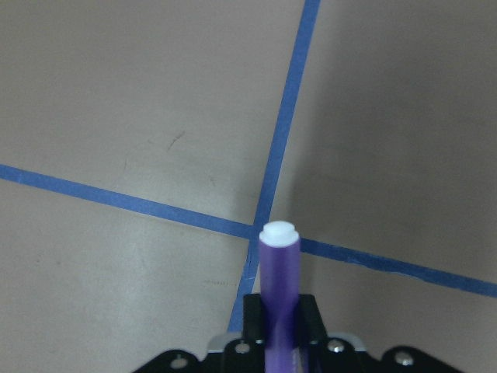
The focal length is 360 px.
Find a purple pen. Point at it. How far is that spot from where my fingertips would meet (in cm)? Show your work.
Where the fingertips would meet: at (278, 317), depth ≈ 16.0 cm
Purple pen: at (278, 237), depth ≈ 13.5 cm
Ahead = object depth − fingertip depth = 13.5 − 16.0 = -2.5 cm
Right of the fingertips ≈ -0.2 cm
Down from the fingertips ≈ -3.9 cm
Total distance = √(ahead² + right² + down²) = √((-2.5)² + (-0.2)² + (-3.9)²) = 4.6 cm
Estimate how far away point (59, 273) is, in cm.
25.7
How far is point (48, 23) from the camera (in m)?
0.245
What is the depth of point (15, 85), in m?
0.249
